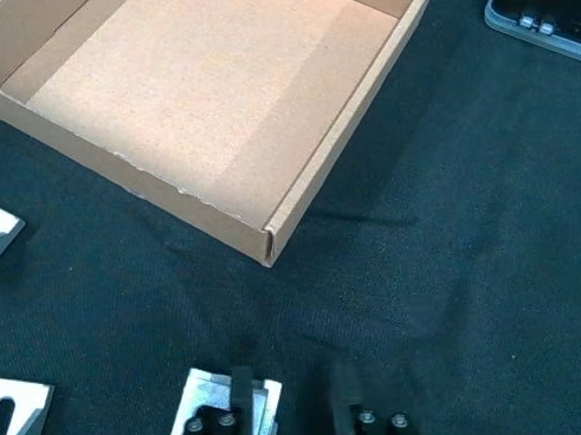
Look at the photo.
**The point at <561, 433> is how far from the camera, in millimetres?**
211

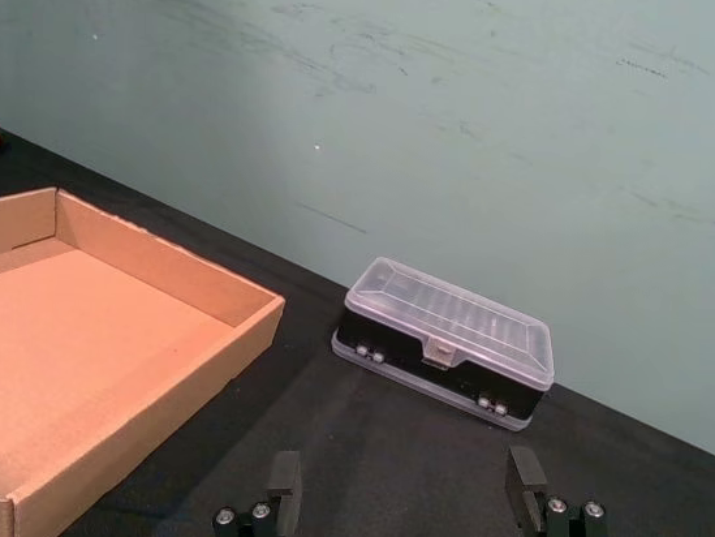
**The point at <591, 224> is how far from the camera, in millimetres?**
635

